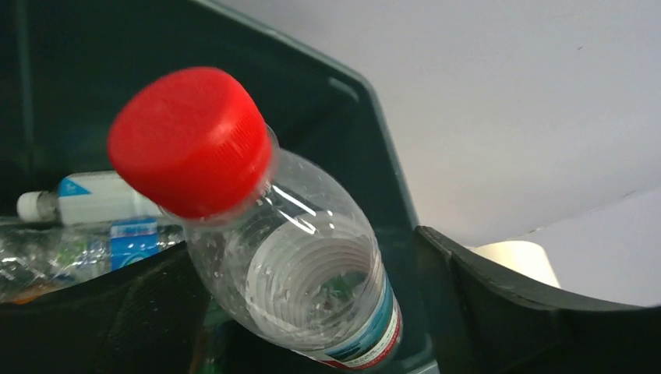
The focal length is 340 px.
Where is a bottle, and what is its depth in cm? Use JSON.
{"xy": [95, 198], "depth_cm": 33.3}
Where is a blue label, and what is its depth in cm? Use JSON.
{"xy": [134, 234], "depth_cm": 34.5}
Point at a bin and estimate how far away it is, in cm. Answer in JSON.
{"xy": [88, 48], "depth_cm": 23.1}
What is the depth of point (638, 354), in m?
0.04
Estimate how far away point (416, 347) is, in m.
0.23
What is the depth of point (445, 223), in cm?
86.0
